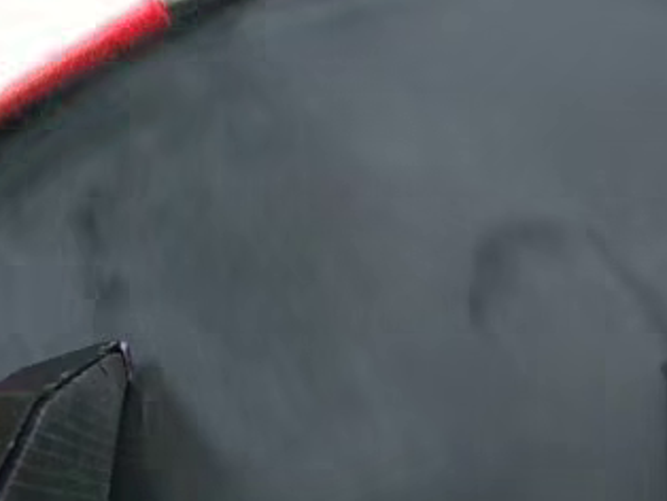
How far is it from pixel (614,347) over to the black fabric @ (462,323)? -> 2.0 centimetres
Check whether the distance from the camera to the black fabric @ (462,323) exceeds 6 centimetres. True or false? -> true
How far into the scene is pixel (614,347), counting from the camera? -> 10.8 centimetres
